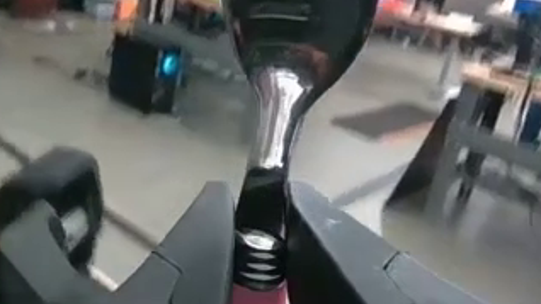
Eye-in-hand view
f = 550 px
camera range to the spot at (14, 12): 17ft
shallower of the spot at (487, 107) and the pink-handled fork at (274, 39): the pink-handled fork at (274, 39)
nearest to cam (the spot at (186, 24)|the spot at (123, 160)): the spot at (123, 160)
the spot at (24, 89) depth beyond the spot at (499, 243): 3ft
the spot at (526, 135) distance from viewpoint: 9ft
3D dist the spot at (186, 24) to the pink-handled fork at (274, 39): 13ft
